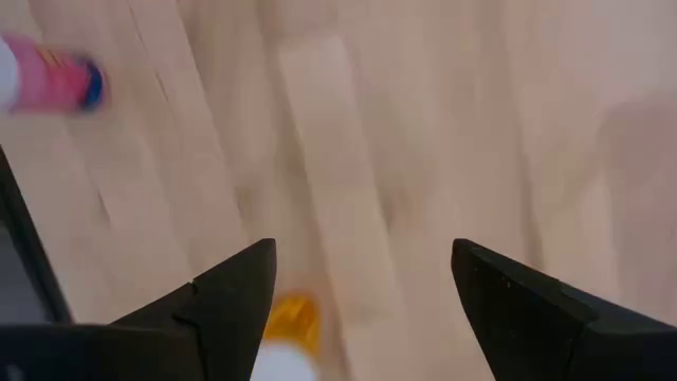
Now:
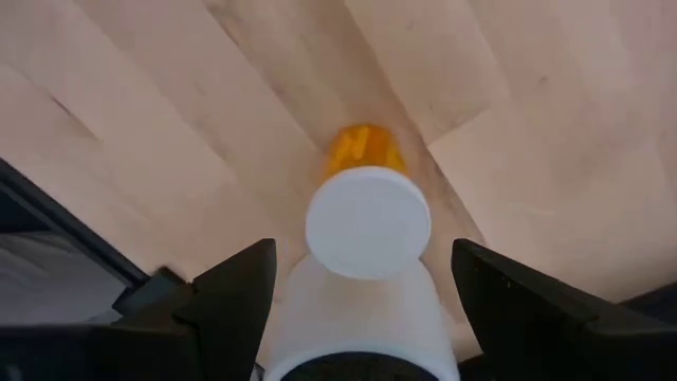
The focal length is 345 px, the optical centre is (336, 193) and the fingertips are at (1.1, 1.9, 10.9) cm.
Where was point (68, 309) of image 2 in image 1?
out of view
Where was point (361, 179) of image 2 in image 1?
[281, 353]
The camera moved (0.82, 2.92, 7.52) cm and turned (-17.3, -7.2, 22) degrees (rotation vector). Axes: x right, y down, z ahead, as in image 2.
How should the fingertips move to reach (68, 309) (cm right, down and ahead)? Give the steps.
Match in image 1: out of view, so can't triangulate
Depth by eye ≈ 23.7 cm
Right of the camera ≈ -18.7 cm
Down from the camera ≈ 8.1 cm
From the fingertips = (right, down, depth) - fingertips = (-18.7, 8.1, 23.7) - (1.1, 1.9, 10.9) = (-19.8, 6.2, 12.8) cm
Between the fingers? no
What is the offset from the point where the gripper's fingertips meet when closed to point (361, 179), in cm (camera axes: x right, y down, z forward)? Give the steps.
Match in image 1: (281, 353)
Lens distortion: small
Without the rotation = (281, 353) rotated by (17.3, 7.2, -22) degrees = (366, 241)
Shift in y = 241 - 179 = 62 px
Pixels from centre = 241 - 193 = 48 px
Depth = (focal length · move down - pixels from centre · move ahead) / shift = (345 · 2.92 - 48 · 7.52) / 62 = (1007.4 - 360.96) / 62 = 646.44 / 62 = 10.4 cm
Right of the camera = (x - centre x) · depth / focal length = (361 - 336) · 10.4 / 345 = 0.8 cm
Down from the camera = (y - centre y) · depth / focal length = (179 - 193) · 10.4 / 345 = -0.4 cm
From the fingertips = (right, down, depth) - fingertips = (0.8, -0.4, 10.4) - (1.1, 1.9, 10.9) = (-0.3, -2.3, -0.5) cm
Between the fingers? no
